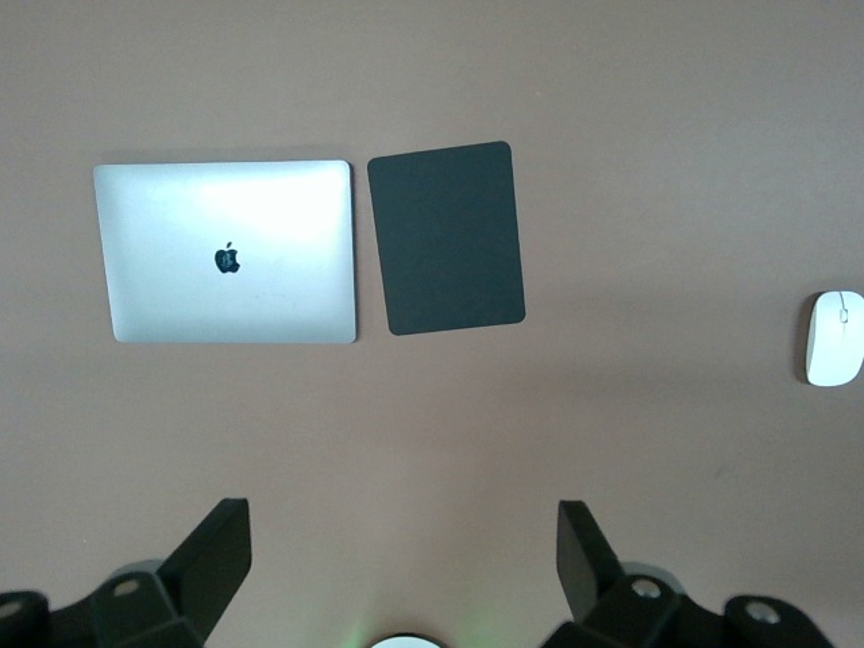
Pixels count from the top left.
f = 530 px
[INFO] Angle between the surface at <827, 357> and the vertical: 83 degrees
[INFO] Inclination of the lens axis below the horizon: 79 degrees
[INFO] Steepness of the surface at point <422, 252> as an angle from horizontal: 1 degree
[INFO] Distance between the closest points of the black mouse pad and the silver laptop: 2 centimetres
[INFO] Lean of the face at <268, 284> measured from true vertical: 88 degrees
